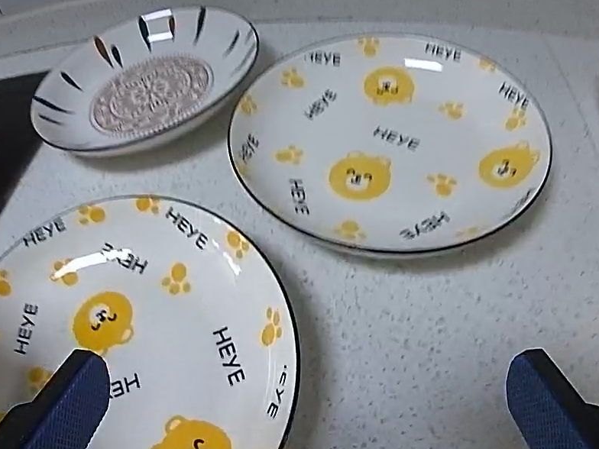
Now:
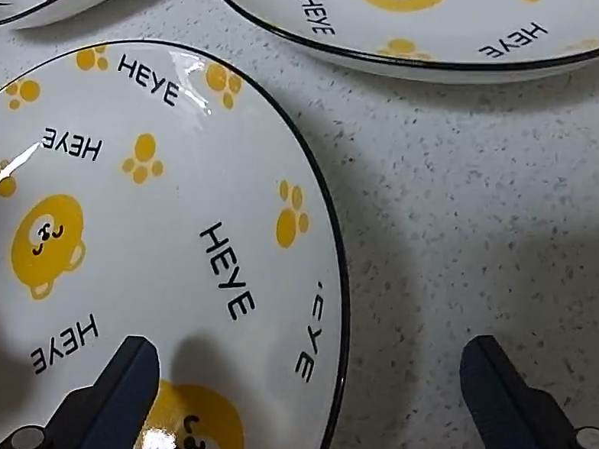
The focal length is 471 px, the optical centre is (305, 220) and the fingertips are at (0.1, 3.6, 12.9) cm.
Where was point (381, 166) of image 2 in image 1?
[328, 302]
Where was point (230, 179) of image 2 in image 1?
[235, 303]
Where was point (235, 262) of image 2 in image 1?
[234, 352]
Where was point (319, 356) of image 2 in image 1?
[281, 405]
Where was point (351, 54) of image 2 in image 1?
[315, 236]
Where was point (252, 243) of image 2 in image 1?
[246, 342]
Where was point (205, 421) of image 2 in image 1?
[208, 443]
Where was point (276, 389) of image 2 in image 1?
[254, 423]
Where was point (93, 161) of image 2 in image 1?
[140, 274]
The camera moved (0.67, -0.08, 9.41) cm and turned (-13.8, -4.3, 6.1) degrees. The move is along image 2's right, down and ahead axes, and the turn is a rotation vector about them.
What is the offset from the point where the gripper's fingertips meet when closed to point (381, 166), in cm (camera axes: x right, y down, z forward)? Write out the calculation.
Match in image 1: (328, 302)
Lens distortion: too large to triangulate
Estimated depth ≈ 14.9 cm
Right of the camera = (x - centre x) × depth / focal length = (381 - 305) × 14.9 / 471 = 2.4 cm
Down from the camera = (y - centre y) × depth / focal length = (166 - 220) × 14.9 / 471 = -1.7 cm
From the fingertips = (right, down, depth) - fingertips = (2.4, -1.7, 14.9) - (0.1, 3.6, 12.9) = (2.3, -5.3, 2.0) cm
Between the fingers? no
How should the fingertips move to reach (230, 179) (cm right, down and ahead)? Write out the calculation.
Match in image 1: (235, 303)
Lens distortion: small
With the camera's turn undone = (235, 303) rotated by (13.8, 4.3, -6.1) degrees = (275, 194)
Shift in x = 275 - 230 = 45 px
Pixels from centre = 275 - 305 = -30 px
Depth = (focal length × move right - pixels from centre × move ahead) / shift = (471 × 0.67 - (-30) × 9.41) / 45 = (315.57 - (-282.3)) / 45 = 597.87 / 45 = 13.3 cm
Right of the camera = (x - centre x) × depth / focal length = (230 - 305) × 13.3 / 471 = -2.1 cm
Down from the camera = (y - centre y) × depth / focal length = (179 - 220) × 13.3 / 471 = -1.2 cm
From the fingertips = (right, down, depth) - fingertips = (-2.1, -1.2, 13.3) - (0.1, 3.6, 12.9) = (-2.2, -4.8, 0.4) cm
Between the fingers? no
